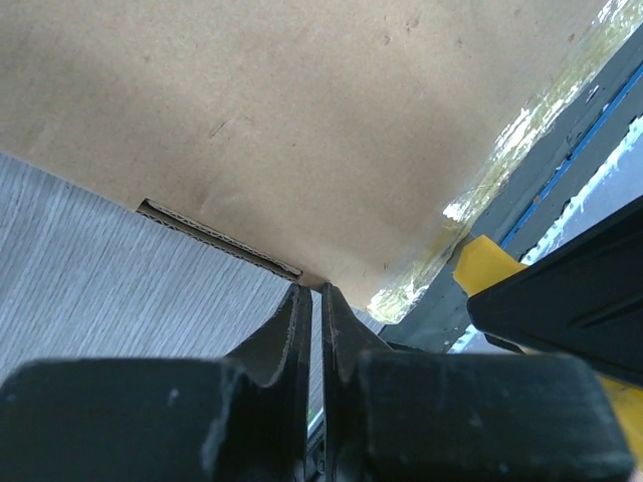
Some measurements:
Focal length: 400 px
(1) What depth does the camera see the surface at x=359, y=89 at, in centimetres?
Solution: The surface at x=359, y=89 sits about 11.9 centimetres away.
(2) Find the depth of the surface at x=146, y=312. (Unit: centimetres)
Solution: Roughly 18.9 centimetres.
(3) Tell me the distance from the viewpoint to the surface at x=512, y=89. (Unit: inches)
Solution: It's roughly 5.7 inches from the lens.
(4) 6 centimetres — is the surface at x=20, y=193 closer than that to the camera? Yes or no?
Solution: No
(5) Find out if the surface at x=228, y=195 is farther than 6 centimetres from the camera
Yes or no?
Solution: Yes
